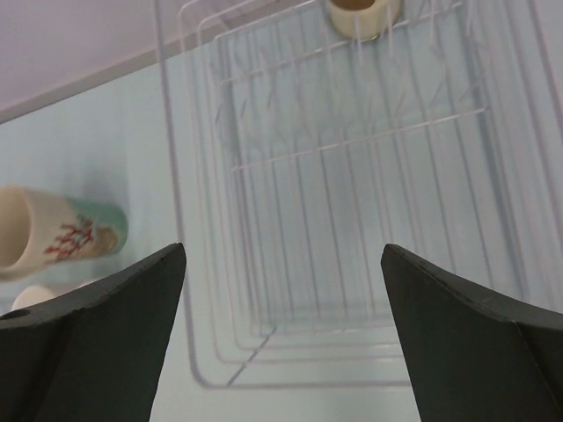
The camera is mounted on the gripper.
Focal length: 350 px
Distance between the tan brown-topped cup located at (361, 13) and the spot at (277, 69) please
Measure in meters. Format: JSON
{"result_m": 0.125}
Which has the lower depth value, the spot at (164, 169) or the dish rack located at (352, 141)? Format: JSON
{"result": "dish rack located at (352, 141)"}
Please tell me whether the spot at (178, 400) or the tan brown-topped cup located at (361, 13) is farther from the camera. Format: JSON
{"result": "spot at (178, 400)"}
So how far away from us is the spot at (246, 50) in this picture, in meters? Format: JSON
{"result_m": 0.426}
